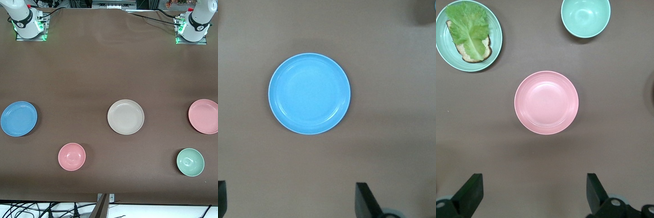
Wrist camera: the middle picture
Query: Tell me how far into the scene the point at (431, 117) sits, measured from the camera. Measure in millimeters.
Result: 586 millimeters
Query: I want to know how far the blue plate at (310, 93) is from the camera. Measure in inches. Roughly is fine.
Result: 22 inches
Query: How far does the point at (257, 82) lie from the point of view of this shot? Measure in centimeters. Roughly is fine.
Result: 54 centimeters
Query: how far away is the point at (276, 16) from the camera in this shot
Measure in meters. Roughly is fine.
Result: 0.51 meters
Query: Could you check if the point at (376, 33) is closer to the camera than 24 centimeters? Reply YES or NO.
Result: NO
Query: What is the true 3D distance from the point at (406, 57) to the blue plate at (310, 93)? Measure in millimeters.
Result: 250 millimeters
